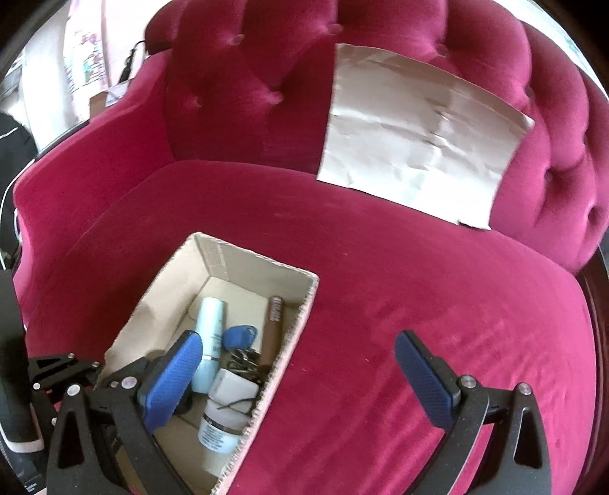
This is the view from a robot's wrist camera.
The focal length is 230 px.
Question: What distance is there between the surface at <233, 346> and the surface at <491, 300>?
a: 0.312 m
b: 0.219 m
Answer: a

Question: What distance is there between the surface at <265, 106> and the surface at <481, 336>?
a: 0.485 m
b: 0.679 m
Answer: a

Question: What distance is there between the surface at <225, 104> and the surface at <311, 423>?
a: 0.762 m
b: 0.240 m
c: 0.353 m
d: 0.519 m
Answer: d

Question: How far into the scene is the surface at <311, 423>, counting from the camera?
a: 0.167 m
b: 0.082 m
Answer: a

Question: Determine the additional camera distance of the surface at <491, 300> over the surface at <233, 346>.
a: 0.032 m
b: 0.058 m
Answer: a

